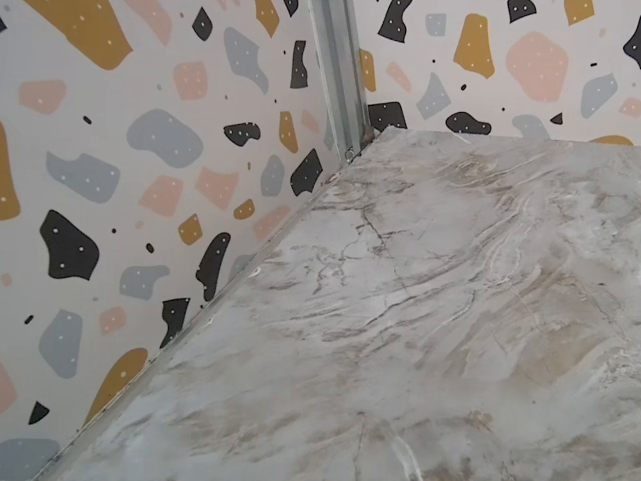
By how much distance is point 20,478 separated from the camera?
27.1cm

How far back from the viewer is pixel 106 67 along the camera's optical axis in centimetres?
34.7

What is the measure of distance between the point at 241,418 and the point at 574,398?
0.17 m

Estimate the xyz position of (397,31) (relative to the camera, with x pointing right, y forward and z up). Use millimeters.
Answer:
(81, 486, 192)

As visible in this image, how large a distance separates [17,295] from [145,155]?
4.63 inches

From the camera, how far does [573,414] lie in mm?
205

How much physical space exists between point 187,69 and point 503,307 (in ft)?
0.94

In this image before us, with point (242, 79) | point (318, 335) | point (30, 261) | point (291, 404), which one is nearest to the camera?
point (291, 404)

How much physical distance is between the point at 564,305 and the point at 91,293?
0.30 m

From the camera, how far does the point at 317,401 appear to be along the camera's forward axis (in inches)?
9.91

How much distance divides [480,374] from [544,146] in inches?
10.38

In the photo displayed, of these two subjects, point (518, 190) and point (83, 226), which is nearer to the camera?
point (83, 226)

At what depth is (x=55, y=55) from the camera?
12.66 inches

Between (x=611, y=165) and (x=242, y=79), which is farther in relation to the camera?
(x=242, y=79)

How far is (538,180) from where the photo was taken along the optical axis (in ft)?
1.24

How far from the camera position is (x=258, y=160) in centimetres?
46.7

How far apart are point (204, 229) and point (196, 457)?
0.21 metres

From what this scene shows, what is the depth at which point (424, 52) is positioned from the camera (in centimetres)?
48.1

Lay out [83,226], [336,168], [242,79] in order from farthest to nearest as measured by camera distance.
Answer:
[336,168] > [242,79] > [83,226]

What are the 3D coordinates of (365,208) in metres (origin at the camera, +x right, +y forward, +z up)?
(0.040, 0.398, 0.023)

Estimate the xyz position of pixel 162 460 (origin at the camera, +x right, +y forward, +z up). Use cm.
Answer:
(-7.5, 24.6, -10.2)

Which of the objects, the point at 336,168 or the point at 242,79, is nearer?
the point at 242,79

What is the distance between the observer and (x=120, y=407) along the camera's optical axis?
28.2cm
